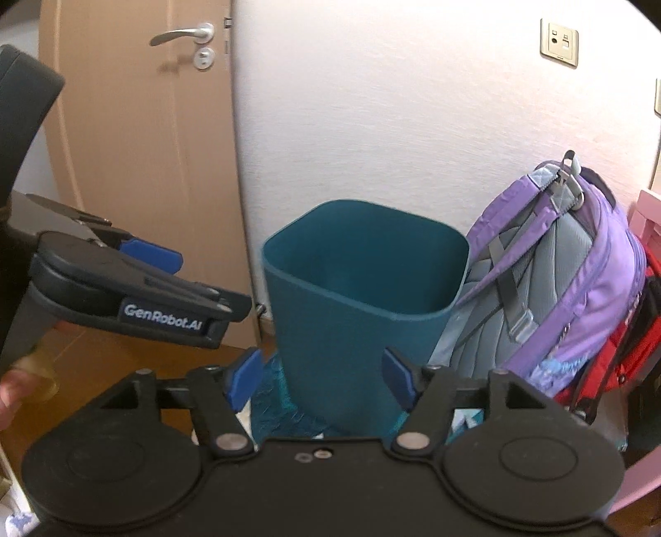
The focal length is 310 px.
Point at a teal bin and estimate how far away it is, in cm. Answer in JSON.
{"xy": [361, 278], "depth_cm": 52.6}
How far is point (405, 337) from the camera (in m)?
0.273
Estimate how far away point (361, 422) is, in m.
0.412
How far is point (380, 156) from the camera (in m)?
0.626
